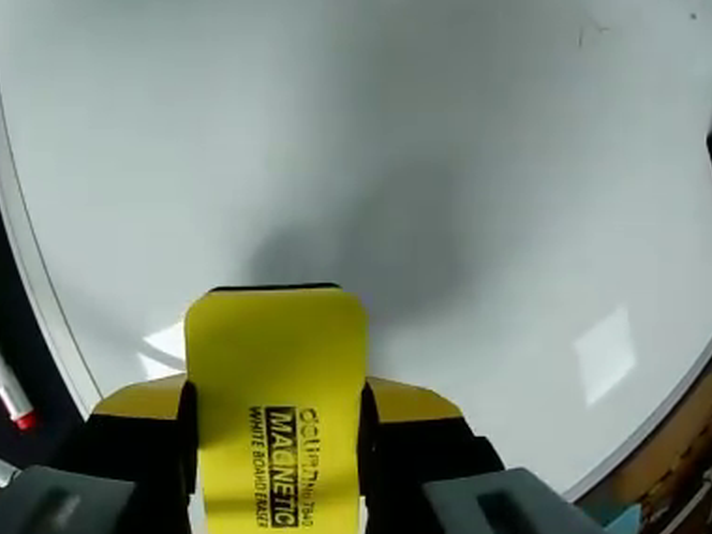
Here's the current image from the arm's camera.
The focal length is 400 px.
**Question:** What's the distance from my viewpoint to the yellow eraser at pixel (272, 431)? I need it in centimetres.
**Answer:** 9.4 cm

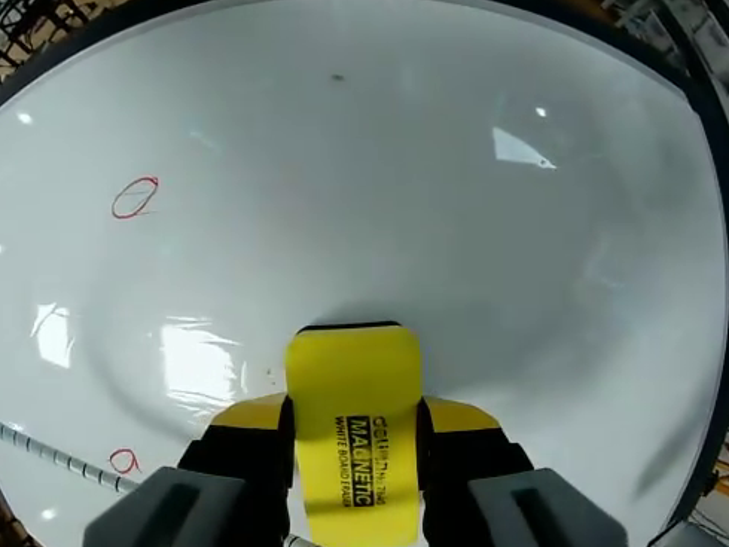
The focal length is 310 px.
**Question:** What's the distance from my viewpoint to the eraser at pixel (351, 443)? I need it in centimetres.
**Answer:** 9.2 cm

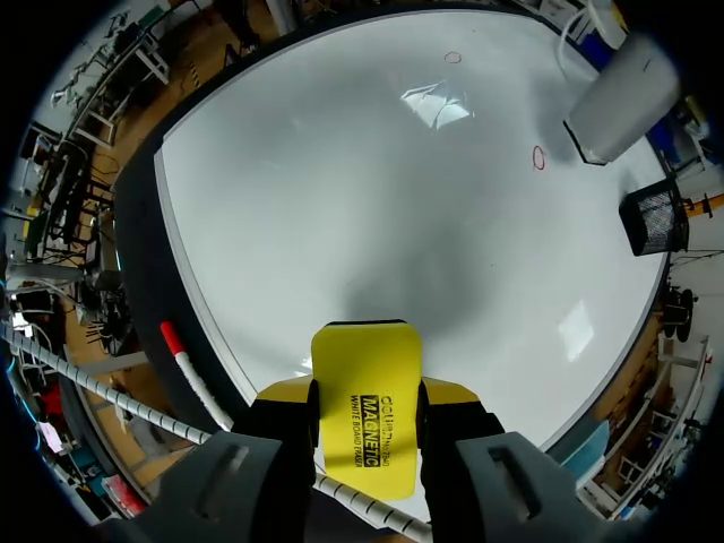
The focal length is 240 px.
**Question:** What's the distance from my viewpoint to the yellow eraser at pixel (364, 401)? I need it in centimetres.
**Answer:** 9.5 cm

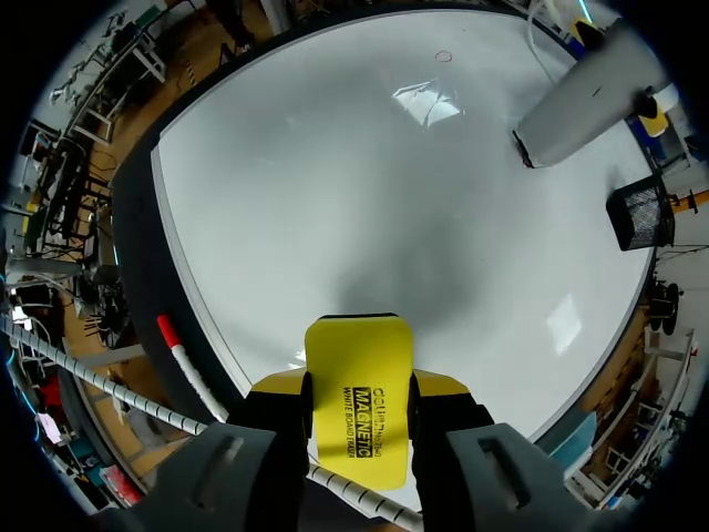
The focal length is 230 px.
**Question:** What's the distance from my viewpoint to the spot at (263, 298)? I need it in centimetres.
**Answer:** 17.5 cm

